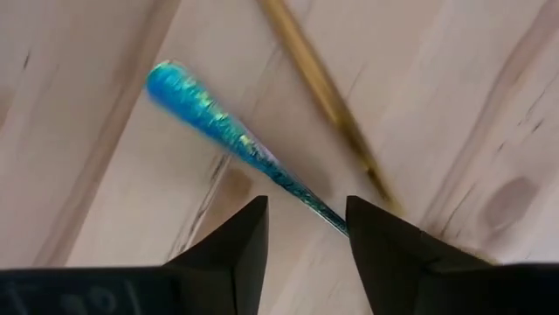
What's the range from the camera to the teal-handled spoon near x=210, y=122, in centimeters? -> about 11 centimeters
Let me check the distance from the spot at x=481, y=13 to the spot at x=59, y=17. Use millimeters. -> about 158 millimeters
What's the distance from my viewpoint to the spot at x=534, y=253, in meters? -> about 0.12 meters
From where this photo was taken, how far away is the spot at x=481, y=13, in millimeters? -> about 104 millimeters
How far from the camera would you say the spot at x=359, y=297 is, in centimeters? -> about 12 centimeters
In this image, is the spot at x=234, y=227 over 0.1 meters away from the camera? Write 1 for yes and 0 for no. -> 0
